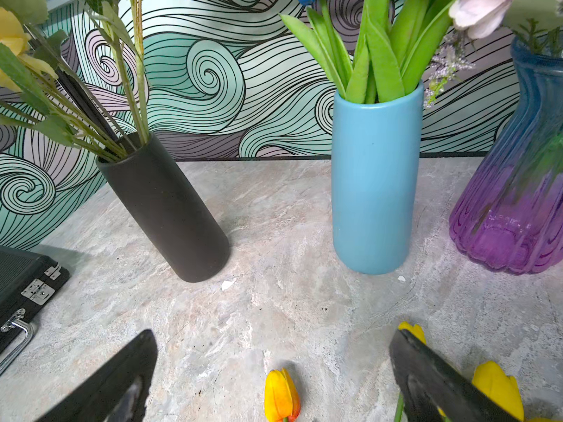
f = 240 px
How far from the surface at (517, 138) is the orange-yellow tulip at (280, 396)?
1. 58.4 centimetres
2. 18.1 centimetres
3. 32.5 centimetres
4. 10.1 centimetres
3. 32.5 centimetres
Could you estimate how far the surface at (397, 315) is from the camera?
1. 104.3 centimetres
2. 29.3 centimetres
3. 55.3 centimetres
2. 29.3 centimetres
Which one is less deep in the scene, the surface at (401, 31) or the orange-yellow tulip at (280, 396)?
1. the surface at (401, 31)
2. the orange-yellow tulip at (280, 396)
1. the surface at (401, 31)
Pick the farther one: the surface at (517, 138) or the surface at (91, 400).
1. the surface at (517, 138)
2. the surface at (91, 400)
1. the surface at (517, 138)
From this vantage point, how far off is the surface at (165, 126)?
1. 66.8 centimetres
2. 42.5 centimetres
3. 104.9 centimetres
4. 27.0 centimetres
1. 66.8 centimetres
